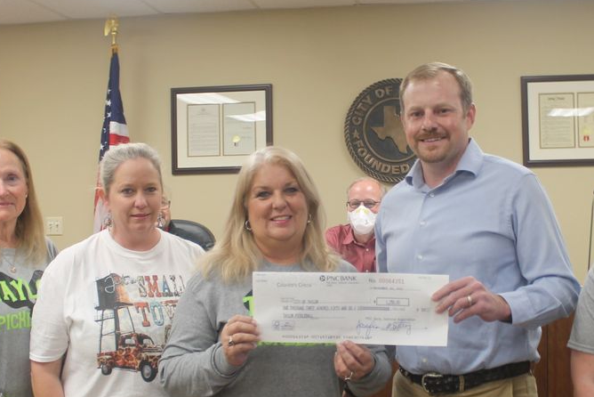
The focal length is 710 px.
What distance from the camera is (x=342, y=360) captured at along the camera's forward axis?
1.38 meters

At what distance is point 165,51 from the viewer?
5033 mm

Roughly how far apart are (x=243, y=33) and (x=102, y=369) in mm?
3647

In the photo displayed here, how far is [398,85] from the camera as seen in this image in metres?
4.59

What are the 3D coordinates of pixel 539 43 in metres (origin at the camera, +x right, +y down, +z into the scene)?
(1.58, -1.01, 4.54)

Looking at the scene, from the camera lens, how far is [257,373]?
1.44 metres

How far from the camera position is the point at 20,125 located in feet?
17.3

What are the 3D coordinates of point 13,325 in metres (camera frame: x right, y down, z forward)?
(-0.68, 0.31, 1.77)

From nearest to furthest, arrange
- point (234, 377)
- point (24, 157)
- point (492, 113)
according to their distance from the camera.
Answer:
point (234, 377), point (24, 157), point (492, 113)

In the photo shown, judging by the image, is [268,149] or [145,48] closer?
[268,149]

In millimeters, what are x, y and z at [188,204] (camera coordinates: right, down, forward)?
(-740, 44, 4993)

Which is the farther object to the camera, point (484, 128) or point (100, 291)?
point (484, 128)

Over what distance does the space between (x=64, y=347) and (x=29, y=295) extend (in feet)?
0.79

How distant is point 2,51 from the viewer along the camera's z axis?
531 centimetres

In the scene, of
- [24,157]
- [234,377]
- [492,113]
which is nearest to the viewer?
[234,377]

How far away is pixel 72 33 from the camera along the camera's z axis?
520cm

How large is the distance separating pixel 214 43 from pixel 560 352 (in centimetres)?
321

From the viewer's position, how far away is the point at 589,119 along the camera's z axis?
4439 mm

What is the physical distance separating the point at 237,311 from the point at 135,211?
37 centimetres

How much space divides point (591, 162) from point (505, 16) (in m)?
1.11

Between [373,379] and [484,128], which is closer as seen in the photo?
[373,379]

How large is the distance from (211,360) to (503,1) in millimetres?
3875

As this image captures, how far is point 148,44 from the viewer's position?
16.6ft
